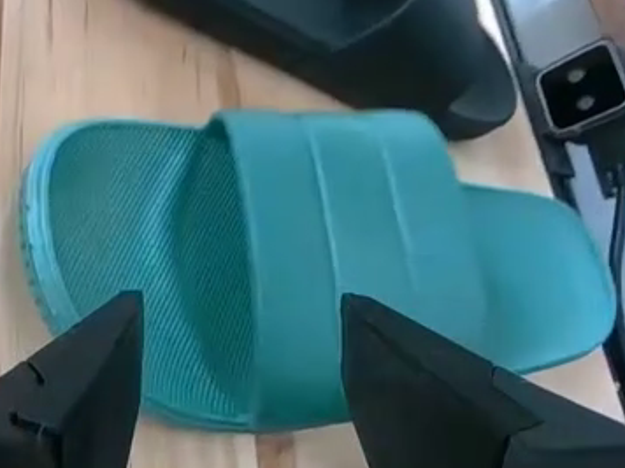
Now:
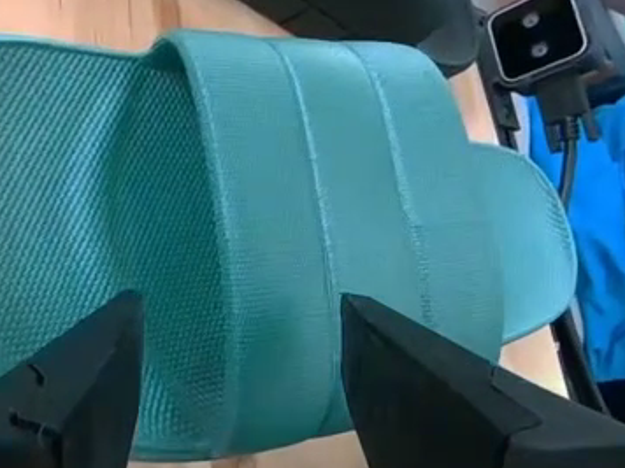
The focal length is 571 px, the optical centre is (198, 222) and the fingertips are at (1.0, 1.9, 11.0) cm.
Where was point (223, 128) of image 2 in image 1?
[253, 182]
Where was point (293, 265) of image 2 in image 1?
[307, 283]
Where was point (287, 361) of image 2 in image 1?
[302, 357]
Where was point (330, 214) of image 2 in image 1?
[338, 244]
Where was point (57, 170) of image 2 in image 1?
[138, 214]
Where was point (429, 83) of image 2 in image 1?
[426, 143]
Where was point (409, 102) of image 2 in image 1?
[409, 159]
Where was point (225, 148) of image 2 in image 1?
[255, 196]
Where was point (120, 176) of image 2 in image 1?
[186, 213]
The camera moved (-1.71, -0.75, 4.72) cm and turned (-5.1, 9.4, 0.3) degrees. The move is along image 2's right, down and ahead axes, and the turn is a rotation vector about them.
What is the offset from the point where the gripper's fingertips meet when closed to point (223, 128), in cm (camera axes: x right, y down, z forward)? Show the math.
In image 1: (253, 182)
Lens distortion: small
Without the rotation = (253, 182) rotated by (5.1, -9.4, -0.3) degrees = (159, 130)
Disparity in x = 159 − 223 = -64 px
Pixels from centre = 159 − 198 = -39 px
Depth = (focal length × move right − pixels from centre × move ahead) ÷ disparity = (571 × (-1.71) − (-39) × 4.72) ÷ (-64) = (-976.41 − (-184.08)) ÷ (-64) = -792.33 ÷ (-64) = 12.4 cm
Right of the camera = (x − centre x) × depth ÷ focal length = (223 − 198) × 12.4 ÷ 571 = 0.5 cm
Down from the camera = (y − centre y) × depth ÷ focal length = (128 − 222) × 12.4 ÷ 571 = -2.0 cm
From the fingertips = (right, down, depth) − fingertips = (0.5, -2.0, 12.4) − (1.0, 1.9, 11.0) = (-0.5, -3.9, 1.4) cm
Would the fingertips close on that exact spot? no
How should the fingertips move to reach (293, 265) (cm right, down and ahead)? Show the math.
In image 1: (307, 283)
Lens distortion: small
Without the rotation = (307, 283) rotated by (5.1, -9.4, -0.3) degrees = (212, 231)
Disparity in x = 212 − 293 = -81 px
Pixels from centre = 212 − 198 = 14 px
Depth = (focal length × move right − pixels from centre × move ahead) ÷ disparity = (571 × (-1.71) − 14 × 4.72) ÷ (-81) = (-976.41 − 66.08) ÷ (-81) = -1042.49 ÷ (-81) = 12.9 cm
Right of the camera = (x − centre x) × depth ÷ focal length = (293 − 198) × 12.9 ÷ 571 = 2.1 cm
Down from the camera = (y − centre y) × depth ÷ focal length = (265 − 222) × 12.9 ÷ 571 = 1.0 cm
From the fingertips = (right, down, depth) − fingertips = (2.1, 1.0, 12.9) − (1.0, 1.9, 11.0) = (1.1, -0.9, 1.9) cm
Would the fingertips close on that exact spot? no
